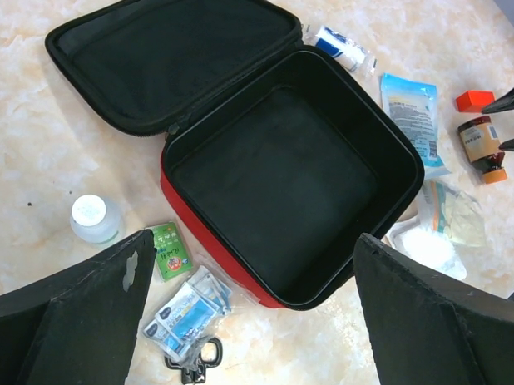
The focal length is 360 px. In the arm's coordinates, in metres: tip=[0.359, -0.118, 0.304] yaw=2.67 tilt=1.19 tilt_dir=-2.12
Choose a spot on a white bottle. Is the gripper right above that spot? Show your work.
White bottle: at (96, 216)
Where the gripper would land: (200, 287)
Error right in the picture ≈ -0.100 m
Error up in the picture ≈ 0.051 m
Picture right, in the arm's axes = (cos(yaw), sin(yaw)) = (cos(2.67), sin(2.67)) = (-0.891, 0.454)
Picture up, in the arm's axes = (-sin(yaw), cos(yaw)) = (-0.454, -0.891)
Move = error right × picture right + error up × picture up = -0.100 × (-0.891, 0.454) + 0.051 × (-0.454, -0.891) = (0.066, -0.091) m
New position = tip + move = (0.359, -0.118) + (0.066, -0.091) = (0.425, -0.209) m
Distance to move = √(0.066² + (-0.091)²) = 0.112 m
Lined up (within 0.02 m)? 0.112 ≥ 0.02, so no
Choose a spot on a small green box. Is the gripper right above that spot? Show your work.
Small green box: at (175, 263)
Where the gripper would land: (200, 287)
Error right in the picture ≈ -0.030 m
Error up in the picture ≈ 0.025 m
Picture right, in the arm's axes = (cos(yaw), sin(yaw)) = (cos(2.67), sin(2.67)) = (-0.891, 0.454)
Picture up, in the arm's axes = (-sin(yaw), cos(yaw)) = (-0.454, -0.891)
Move = error right × picture right + error up × picture up = -0.030 × (-0.891, 0.454) + 0.025 × (-0.454, -0.891) = (0.015, -0.036) m
New position = tip + move = (0.359, -0.118) + (0.015, -0.036) = (0.374, -0.154) m
Distance to move = √(0.015² + (-0.036)²) = 0.039 m
Lined up (within 0.02 m)? 0.039 ≥ 0.02, so no
